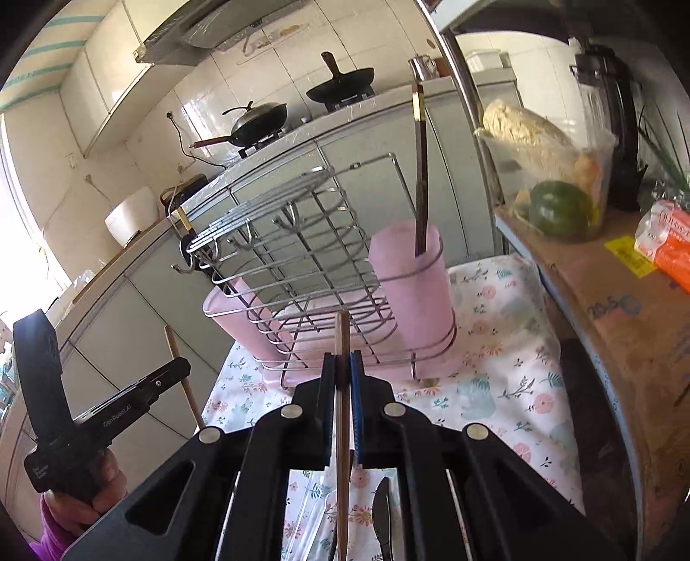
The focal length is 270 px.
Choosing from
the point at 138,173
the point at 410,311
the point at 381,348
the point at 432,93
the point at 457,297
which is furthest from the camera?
the point at 138,173

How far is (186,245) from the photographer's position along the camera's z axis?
27.7 centimetres

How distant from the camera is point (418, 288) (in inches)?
7.69

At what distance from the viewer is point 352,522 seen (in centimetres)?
18.2

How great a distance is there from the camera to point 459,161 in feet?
2.558

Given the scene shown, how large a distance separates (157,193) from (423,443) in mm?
2067

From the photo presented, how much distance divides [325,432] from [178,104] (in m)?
1.852

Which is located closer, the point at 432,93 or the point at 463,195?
the point at 432,93

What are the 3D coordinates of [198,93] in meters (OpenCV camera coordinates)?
(-0.848, -1.172, 1.047)

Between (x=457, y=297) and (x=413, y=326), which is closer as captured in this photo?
(x=413, y=326)

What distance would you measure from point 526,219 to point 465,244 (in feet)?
2.276

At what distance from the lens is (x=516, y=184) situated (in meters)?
0.355

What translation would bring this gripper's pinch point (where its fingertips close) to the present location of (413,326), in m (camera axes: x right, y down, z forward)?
(0.062, -0.008, 0.101)

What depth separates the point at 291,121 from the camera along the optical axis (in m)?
1.196

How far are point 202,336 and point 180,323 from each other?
0.440ft

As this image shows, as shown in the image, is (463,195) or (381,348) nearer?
(381,348)

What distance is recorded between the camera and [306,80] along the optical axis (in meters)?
1.042

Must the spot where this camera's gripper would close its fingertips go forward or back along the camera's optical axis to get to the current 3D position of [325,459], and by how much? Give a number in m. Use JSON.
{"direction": "back", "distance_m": 0.064}

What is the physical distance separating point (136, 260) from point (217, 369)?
0.602 metres

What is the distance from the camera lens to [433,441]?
0.064m

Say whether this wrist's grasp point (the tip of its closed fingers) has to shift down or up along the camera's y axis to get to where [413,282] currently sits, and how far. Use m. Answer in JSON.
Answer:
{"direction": "up", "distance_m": 0.045}

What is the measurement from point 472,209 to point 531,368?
836 millimetres

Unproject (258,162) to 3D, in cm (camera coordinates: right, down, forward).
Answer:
(-30.0, -46.7, 83.4)

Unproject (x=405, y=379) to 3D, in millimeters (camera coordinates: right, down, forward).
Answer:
(66, 91, 267)

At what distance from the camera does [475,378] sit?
0.824ft

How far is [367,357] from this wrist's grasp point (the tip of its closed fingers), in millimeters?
168

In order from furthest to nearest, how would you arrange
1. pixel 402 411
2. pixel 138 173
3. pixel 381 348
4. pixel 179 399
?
1. pixel 138 173
2. pixel 179 399
3. pixel 381 348
4. pixel 402 411
